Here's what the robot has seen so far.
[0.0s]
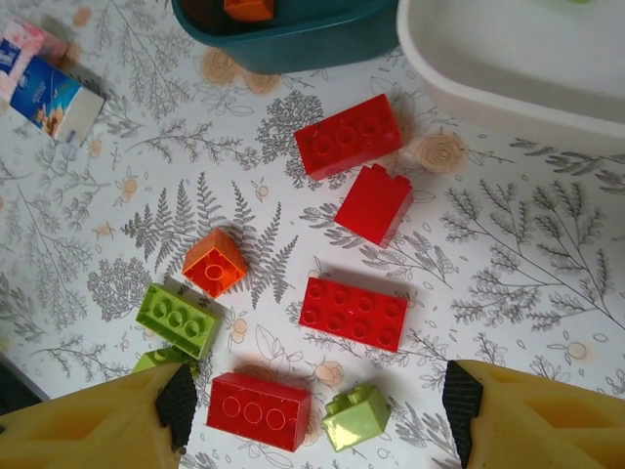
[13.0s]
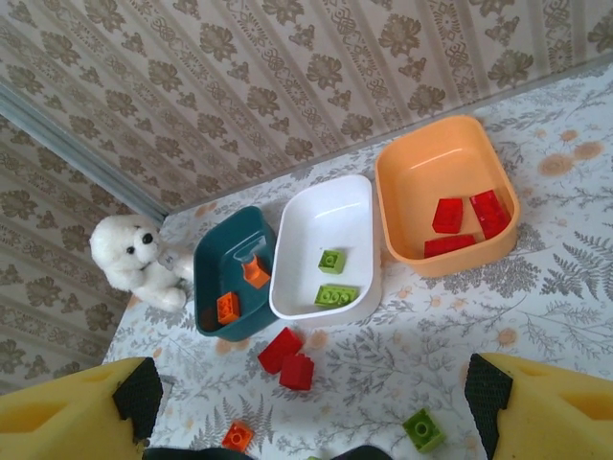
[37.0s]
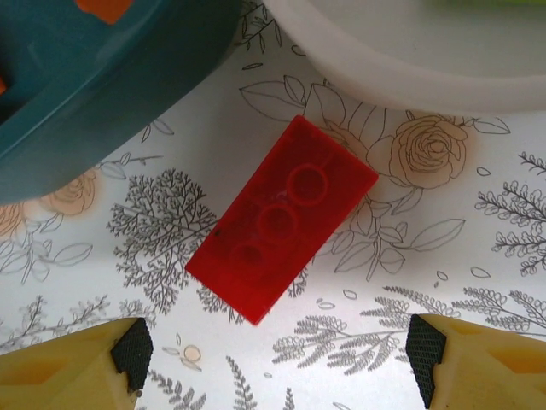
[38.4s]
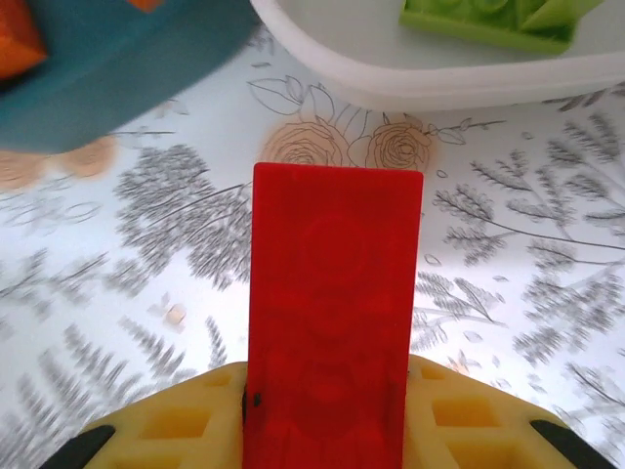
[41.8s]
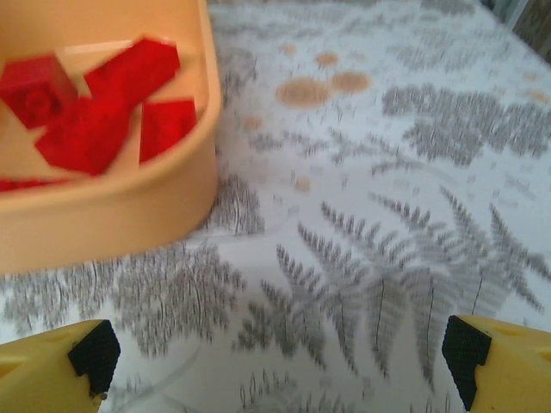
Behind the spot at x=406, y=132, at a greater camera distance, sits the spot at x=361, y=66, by 5.2cm.
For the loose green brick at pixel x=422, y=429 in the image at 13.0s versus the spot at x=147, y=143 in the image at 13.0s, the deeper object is the spot at x=147, y=143 in the image at 13.0s.
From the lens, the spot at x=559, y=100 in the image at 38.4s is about 15.5cm away.
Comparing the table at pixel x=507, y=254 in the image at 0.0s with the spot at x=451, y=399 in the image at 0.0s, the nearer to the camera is the spot at x=451, y=399 in the image at 0.0s.
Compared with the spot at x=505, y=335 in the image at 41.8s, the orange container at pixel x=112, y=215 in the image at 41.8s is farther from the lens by 5.3cm.
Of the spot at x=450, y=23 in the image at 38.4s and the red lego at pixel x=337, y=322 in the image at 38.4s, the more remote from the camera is the spot at x=450, y=23 in the image at 38.4s.
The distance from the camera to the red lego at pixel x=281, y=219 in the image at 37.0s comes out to 10.7cm.
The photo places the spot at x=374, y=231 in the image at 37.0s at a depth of 12.5cm.
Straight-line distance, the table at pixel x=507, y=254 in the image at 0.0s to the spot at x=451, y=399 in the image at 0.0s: 16.2cm.
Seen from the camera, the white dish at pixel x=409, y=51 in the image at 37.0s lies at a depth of 11.1cm.
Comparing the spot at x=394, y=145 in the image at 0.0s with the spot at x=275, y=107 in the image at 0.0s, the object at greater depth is the spot at x=275, y=107 in the image at 0.0s.
